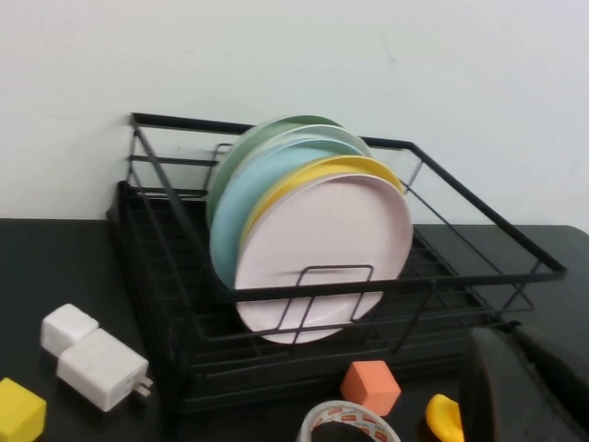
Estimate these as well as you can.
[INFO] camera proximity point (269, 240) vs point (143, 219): point (269, 240)
